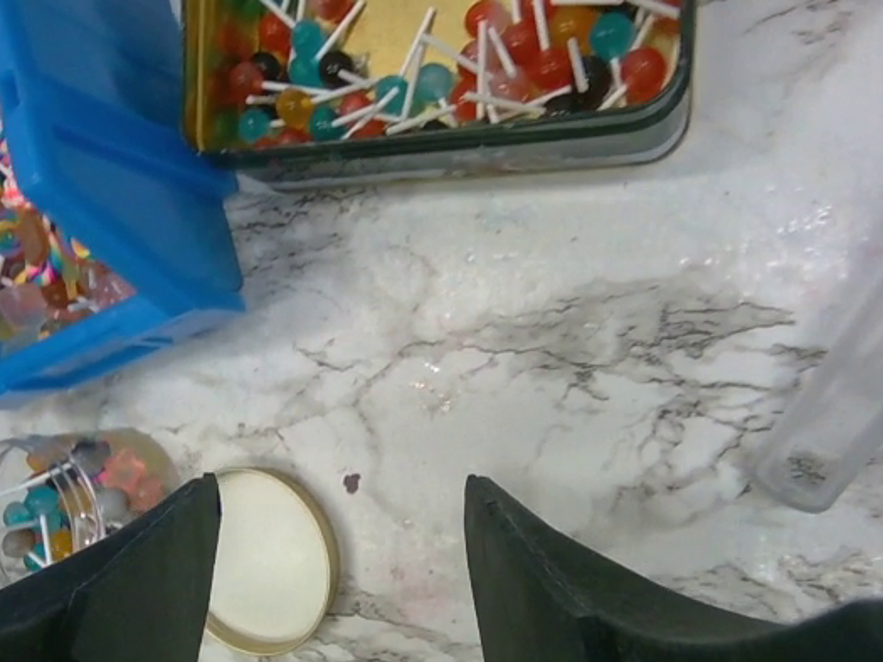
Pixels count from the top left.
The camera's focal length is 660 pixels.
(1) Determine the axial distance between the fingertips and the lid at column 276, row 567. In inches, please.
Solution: 2.2 inches
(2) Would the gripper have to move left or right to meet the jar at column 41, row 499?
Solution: left
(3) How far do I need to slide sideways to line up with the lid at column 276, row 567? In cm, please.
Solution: 3.4 centimeters to the left
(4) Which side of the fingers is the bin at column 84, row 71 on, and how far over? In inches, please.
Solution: 3.6 inches to the left
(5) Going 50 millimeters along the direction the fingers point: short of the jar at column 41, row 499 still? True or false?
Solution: true
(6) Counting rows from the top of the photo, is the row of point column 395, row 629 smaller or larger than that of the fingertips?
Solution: larger
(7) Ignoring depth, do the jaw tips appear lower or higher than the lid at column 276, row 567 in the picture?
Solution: higher
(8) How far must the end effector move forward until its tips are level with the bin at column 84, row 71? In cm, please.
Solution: 15.8 centimeters
